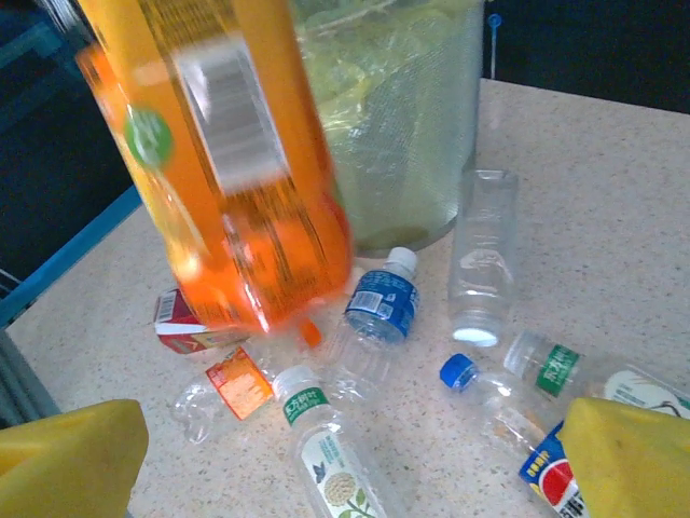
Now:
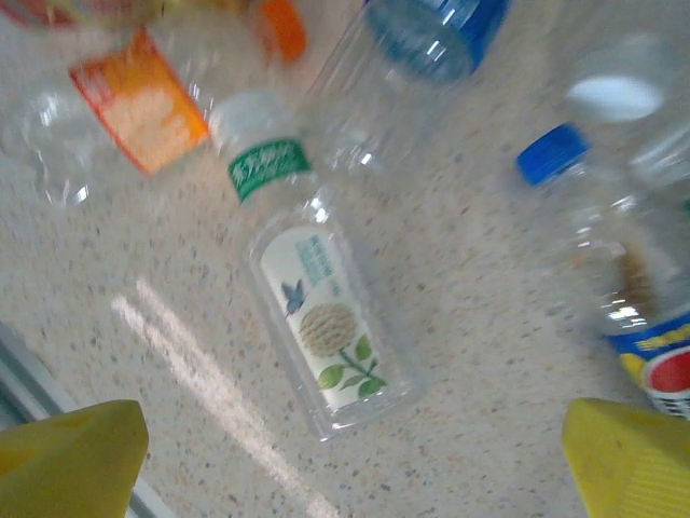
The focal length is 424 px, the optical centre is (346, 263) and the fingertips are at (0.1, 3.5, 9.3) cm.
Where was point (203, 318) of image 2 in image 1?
[272, 513]
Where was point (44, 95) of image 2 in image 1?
[193, 385]
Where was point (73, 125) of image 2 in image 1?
[206, 398]
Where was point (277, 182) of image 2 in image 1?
[308, 411]
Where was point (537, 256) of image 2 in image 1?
[474, 434]
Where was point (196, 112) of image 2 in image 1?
[266, 382]
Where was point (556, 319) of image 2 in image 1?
[499, 476]
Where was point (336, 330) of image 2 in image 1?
[344, 488]
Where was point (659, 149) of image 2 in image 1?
[507, 357]
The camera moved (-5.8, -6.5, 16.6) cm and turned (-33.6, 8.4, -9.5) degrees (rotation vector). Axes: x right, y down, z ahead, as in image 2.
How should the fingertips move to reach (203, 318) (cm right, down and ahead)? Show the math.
Same point in image 1: (272, 513)
Lens distortion: small
Corrected for the turn = (272, 513) rotated by (33.6, -8.4, 9.5) degrees = (202, 226)
Parallax in y = 226 - 318 = -92 px
Pixels from centre = 226 - 263 = -37 px
Depth = (focal length * move down - pixels from centre * move ahead) / parallax = (424 * (-6.5) - (-37) * 16.6) / (-92) = (-2756 - (-614.2)) / (-92) = -2141.8 / (-92) = 23.3 cm
Right of the camera = (x - centre x) * depth / focal length = (203 - 346) * 23.3 / 424 = -7.9 cm
Down from the camera = (y - centre y) * depth / focal length = (318 - 263) * 23.3 / 424 = 3.0 cm
Offset = (right, down, depth) - fingertips = (-7.9, 3.0, 23.3) - (0.1, 3.5, 9.3) = (-8.0, -0.5, 14.0) cm
Between the fingers? no
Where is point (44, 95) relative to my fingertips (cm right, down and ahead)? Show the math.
Same point in image 1: (193, 385)
Lens distortion: small
Corrected for the turn = (193, 385) rotated by (33.6, -8.4, 9.5) degrees = (114, 93)
Parallax in x = 114 - 44 = 70 px
Pixels from centre = 114 - 346 = -232 px
Depth = (focal length * move right - pixels from centre * move ahead) / parallax = (424 * (-5.8) - (-232) * 16.6) / 70 = (-2459.2 - (-3851.2)) / 70 = 1392 / 70 = 19.9 cm
Right of the camera: about -14.4 cm
Down from the camera: about -8.0 cm
Offset = (right, down, depth) - fingertips = (-14.4, -8.0, 19.9) - (0.1, 3.5, 9.3) = (-14.5, -11.5, 10.6) cm
Between the fingers? no
